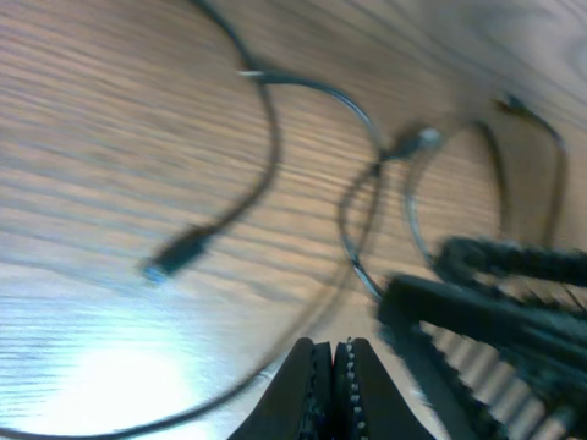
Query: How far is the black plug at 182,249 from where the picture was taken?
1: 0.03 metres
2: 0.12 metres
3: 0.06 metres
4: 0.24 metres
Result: 4: 0.24 metres
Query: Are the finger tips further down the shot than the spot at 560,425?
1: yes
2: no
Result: 2: no
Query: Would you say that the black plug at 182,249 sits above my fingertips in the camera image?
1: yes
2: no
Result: 1: yes
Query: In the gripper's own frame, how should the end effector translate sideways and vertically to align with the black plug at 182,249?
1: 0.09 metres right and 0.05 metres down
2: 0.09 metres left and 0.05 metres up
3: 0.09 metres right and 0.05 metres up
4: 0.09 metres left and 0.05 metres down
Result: 4: 0.09 metres left and 0.05 metres down
